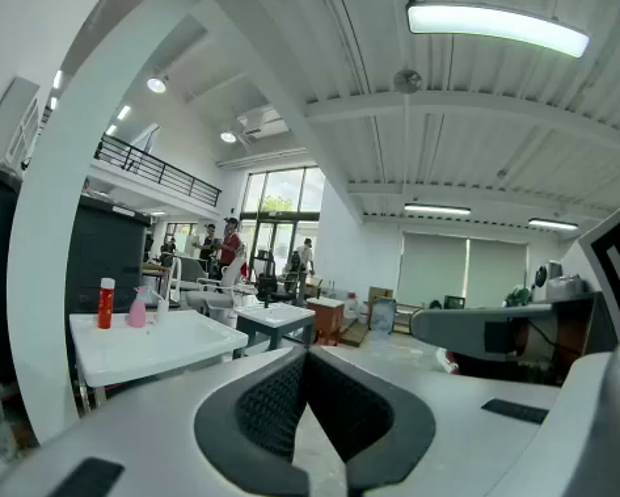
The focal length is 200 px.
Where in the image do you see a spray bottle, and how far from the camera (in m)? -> [135, 308], 0.71 m
